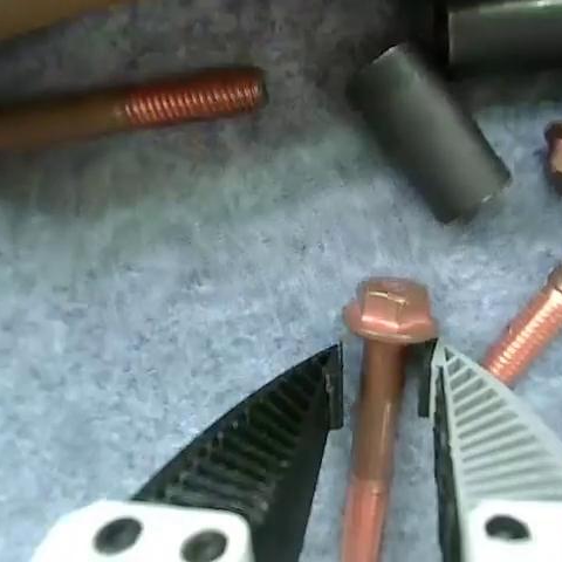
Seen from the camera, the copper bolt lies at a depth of 11.0 cm.
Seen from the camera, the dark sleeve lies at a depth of 9.1 cm.
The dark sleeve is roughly 1.6 cm across.
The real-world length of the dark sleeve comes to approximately 3.1 cm.
